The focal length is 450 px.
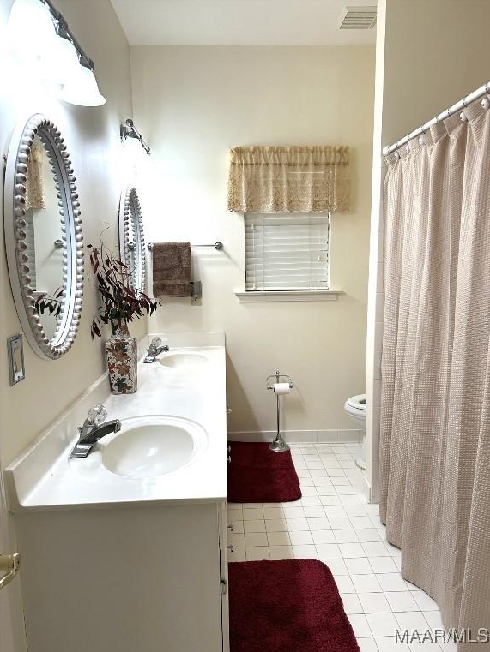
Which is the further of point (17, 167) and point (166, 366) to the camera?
point (166, 366)

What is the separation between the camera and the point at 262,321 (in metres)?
3.24

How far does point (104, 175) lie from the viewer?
2.11 meters

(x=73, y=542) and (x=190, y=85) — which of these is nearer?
(x=73, y=542)

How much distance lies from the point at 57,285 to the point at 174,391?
0.79 meters

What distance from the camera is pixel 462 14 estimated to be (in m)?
2.13

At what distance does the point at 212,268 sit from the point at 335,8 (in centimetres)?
170

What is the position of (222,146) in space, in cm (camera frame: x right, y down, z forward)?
(-15, -122, 305)

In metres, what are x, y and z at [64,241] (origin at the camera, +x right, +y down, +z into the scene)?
(-0.63, -0.30, 1.57)

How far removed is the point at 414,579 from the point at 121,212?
2.23 metres

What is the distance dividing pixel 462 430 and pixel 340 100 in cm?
242

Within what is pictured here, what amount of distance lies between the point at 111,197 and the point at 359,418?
6.43 ft

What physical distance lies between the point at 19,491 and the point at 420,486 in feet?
4.91

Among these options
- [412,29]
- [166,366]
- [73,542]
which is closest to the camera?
[73,542]

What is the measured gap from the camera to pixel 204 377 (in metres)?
2.35

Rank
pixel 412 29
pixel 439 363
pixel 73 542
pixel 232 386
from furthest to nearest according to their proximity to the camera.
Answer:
pixel 232 386, pixel 412 29, pixel 439 363, pixel 73 542

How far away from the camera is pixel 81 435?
1521 mm

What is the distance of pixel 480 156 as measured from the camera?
139 cm

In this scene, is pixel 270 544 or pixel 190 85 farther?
pixel 190 85

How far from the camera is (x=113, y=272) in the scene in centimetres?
212

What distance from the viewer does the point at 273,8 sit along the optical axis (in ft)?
8.28

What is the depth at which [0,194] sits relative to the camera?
1.15 m

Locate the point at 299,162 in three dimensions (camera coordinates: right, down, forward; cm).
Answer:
(37, -111, 303)
